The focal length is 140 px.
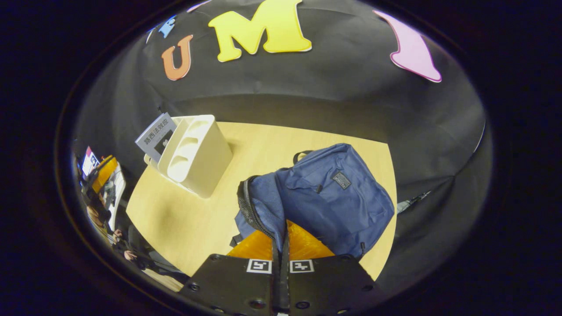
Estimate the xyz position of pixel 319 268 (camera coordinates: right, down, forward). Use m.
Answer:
(0.023, 0.062, 0.061)

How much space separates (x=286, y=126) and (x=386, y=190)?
473 millimetres

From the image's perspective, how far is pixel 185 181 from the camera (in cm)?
33.7

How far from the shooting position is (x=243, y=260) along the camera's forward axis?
0.069 metres

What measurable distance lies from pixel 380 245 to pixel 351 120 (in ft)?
1.499

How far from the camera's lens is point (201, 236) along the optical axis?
38.1 centimetres

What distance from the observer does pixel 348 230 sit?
271 millimetres

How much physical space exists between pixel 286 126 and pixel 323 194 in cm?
38.3

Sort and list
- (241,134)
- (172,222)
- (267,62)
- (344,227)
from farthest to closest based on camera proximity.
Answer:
(241,134) → (172,222) → (267,62) → (344,227)

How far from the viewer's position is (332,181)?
33.7 centimetres

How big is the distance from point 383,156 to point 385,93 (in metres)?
0.266

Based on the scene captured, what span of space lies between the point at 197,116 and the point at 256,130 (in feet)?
0.884

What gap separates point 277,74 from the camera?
360 millimetres

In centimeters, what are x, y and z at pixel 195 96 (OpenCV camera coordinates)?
(-43.1, -43.7, 56.4)

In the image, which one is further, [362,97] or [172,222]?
[172,222]

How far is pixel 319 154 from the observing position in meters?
0.346

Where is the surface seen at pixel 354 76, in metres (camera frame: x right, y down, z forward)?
(0.207, -0.292, 0.270)

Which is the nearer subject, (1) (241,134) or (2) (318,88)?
(2) (318,88)

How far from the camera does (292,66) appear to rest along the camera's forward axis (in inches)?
12.57

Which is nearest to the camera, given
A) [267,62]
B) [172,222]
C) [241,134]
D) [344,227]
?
[344,227]

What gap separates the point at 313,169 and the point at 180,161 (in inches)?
15.56

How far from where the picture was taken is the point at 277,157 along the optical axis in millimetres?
508

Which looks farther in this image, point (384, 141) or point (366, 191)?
point (384, 141)
